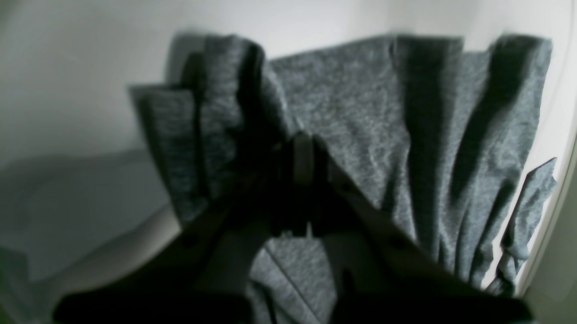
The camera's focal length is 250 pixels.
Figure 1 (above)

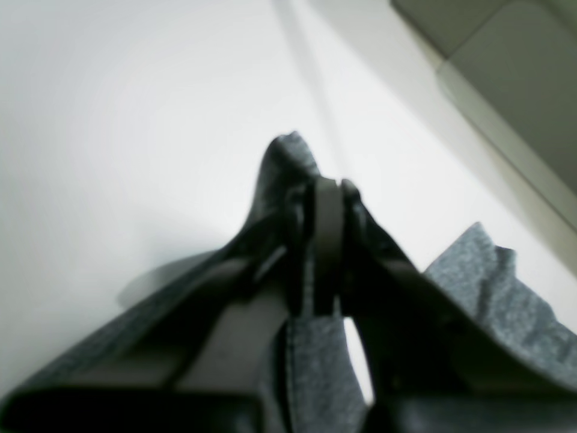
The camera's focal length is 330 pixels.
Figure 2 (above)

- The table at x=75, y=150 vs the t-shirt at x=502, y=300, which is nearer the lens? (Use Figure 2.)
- The table.
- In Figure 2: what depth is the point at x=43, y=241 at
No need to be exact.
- 18 centimetres.
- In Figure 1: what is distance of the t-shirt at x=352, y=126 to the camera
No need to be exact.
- 15 centimetres.
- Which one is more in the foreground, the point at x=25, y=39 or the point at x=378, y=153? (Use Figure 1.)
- The point at x=25, y=39.
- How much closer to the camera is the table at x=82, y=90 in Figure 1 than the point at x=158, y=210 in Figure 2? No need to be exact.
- 12 centimetres.
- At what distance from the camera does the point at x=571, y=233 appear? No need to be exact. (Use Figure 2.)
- 37 centimetres.
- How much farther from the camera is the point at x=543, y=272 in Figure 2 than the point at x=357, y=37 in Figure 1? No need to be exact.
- 18 centimetres.
